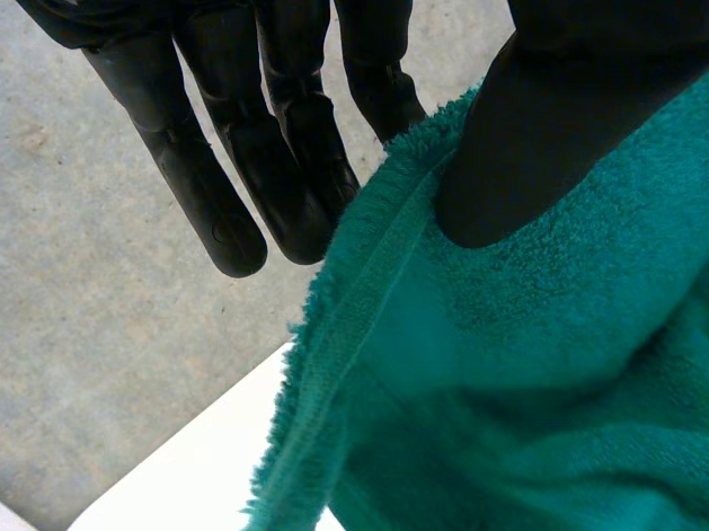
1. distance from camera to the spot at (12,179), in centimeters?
Somewhere near 53.3 centimeters.
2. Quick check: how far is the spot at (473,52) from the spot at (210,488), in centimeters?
75.2 centimeters or so.
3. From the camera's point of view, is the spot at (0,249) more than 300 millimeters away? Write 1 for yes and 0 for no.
1
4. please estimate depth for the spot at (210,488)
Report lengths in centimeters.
About 45.9 centimeters from the camera.
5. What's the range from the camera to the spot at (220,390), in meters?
About 0.653 meters from the camera.
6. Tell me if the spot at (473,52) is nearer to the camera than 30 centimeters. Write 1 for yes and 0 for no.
0
